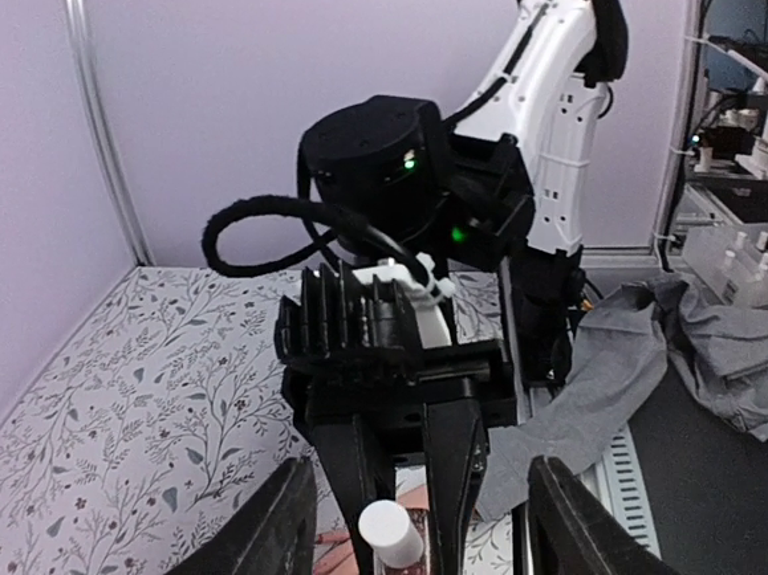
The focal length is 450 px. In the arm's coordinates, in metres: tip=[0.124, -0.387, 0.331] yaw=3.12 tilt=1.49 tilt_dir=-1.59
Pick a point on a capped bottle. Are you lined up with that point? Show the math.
Capped bottle: pixel (387, 533)
Going straight down, the gripper lands: below the image
Error right in the image ≈ -0.011 m
Error up in the image ≈ 0.005 m
Image right, in the arm's axes = (cos(yaw), sin(yaw)) = (cos(3.12), sin(3.12)) = (-1.000, 0.022)
Image up, in the arm's axes = (-sin(yaw), cos(yaw)) = (-0.022, -1.000)
Move = error right × image right + error up × image up = -0.011 × (-1.000, 0.022) + 0.005 × (-0.022, -1.000) = (0.011, -0.005) m
Goal = tip + move = (0.124, -0.387) + (0.011, -0.005) = (0.135, -0.392) m
Length of the move = √(0.011² + (-0.005)²) = 0.012 m
Lined up (within 0.02 m)? 0.012 < 0.02, so yes
